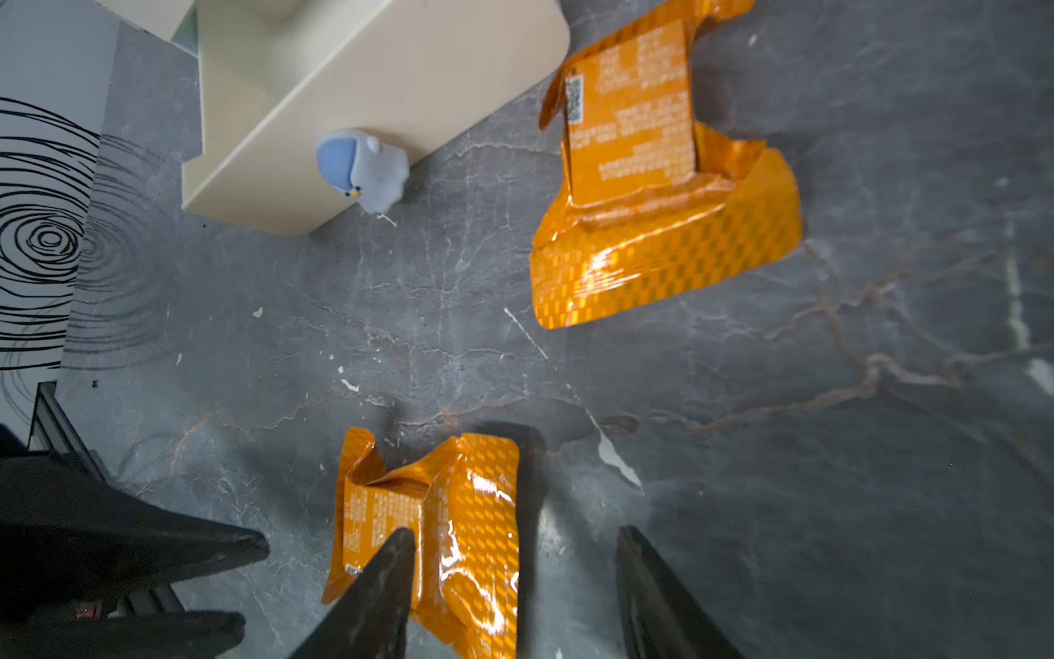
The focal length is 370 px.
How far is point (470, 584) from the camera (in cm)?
11.8
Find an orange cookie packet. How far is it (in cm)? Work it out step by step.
Location: (675, 209)
Edges: (615, 33), (676, 294)
Span in the image = sqrt((676 - 615)**2 + (294 - 33)**2) = 268 px
Actual span ~ 6.8 cm
Distance from the camera = focal length * actual span / span in the image = 370 * 6.8 / 268 = 9.4 cm
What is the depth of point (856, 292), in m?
0.084
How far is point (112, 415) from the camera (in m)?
0.346
